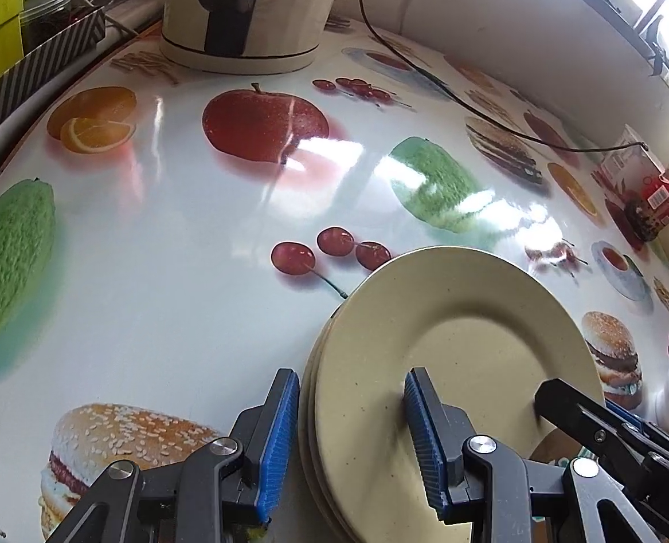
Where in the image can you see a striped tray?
(8,94)

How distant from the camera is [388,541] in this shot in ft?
0.278

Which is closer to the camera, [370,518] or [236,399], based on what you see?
[370,518]

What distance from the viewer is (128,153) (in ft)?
0.549

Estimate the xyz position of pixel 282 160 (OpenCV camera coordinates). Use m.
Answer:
(-0.031, -0.065, 0.197)

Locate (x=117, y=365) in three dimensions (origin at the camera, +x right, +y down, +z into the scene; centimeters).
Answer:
(-8.6, 3.6, 11.7)

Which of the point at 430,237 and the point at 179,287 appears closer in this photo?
the point at 179,287

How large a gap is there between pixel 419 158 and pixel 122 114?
0.208 metres

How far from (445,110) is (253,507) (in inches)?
13.37

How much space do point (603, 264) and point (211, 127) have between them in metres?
0.349

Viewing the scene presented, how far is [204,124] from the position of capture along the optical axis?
0.196 metres

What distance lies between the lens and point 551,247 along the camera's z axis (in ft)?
0.795

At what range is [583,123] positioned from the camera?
0.459 meters

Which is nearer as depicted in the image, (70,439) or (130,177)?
(70,439)

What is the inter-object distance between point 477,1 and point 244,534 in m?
0.573

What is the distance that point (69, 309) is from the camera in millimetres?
119

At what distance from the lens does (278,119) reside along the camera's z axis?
216 millimetres

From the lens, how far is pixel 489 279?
15.5 centimetres
